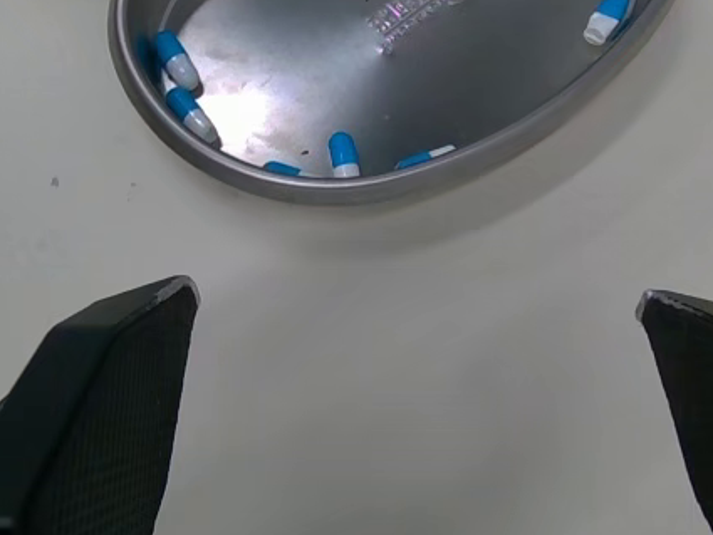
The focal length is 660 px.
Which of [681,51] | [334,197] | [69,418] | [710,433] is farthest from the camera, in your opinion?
[681,51]

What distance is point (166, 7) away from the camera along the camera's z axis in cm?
19.4

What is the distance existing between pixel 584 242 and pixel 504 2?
0.273ft

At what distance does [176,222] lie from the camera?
7.21 inches

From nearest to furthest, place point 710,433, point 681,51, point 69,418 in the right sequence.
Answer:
point 69,418
point 710,433
point 681,51

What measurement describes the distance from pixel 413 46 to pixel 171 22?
0.240ft

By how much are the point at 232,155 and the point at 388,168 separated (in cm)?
4.5

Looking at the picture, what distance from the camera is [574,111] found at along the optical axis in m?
0.174

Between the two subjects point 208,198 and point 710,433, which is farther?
point 208,198

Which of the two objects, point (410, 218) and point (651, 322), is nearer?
point (651, 322)

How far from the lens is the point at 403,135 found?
0.626 ft

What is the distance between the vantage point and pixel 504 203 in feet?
0.610

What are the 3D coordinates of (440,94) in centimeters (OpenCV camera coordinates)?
(2.5, -5.2, 19.6)

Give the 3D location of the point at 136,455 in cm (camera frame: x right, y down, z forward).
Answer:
(-2.5, 2.1, 7.5)

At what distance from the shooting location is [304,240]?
18.2 cm

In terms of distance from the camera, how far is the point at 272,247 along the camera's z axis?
0.182 meters

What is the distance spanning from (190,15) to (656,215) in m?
0.150

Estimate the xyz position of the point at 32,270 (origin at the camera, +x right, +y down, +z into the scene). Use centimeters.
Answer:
(-8.8, 0.1, 17.8)

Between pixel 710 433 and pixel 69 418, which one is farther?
pixel 710 433

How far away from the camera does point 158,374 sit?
0.084m

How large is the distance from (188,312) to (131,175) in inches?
3.98

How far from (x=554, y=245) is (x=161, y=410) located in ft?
0.422

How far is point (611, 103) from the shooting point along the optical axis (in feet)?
0.638
